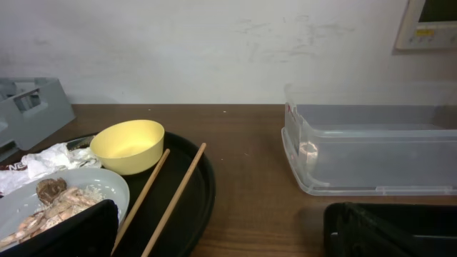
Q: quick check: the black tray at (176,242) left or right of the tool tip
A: Left, no doubt.
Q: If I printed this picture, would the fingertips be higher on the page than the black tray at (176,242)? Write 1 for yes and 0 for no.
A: 1.
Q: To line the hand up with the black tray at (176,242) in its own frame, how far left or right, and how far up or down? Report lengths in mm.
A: You'd move 59 mm left and 163 mm down.
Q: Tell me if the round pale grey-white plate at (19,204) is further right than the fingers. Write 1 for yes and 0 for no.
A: 0
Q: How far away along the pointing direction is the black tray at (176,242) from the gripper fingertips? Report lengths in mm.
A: That'd be 117 mm.
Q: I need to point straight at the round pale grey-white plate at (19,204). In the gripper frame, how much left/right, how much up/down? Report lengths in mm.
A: Go 289 mm left and 159 mm down.
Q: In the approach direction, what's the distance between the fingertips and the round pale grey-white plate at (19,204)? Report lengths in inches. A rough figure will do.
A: Something like 7 in.
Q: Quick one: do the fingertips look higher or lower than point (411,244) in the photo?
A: The fingertips are higher in the photo.
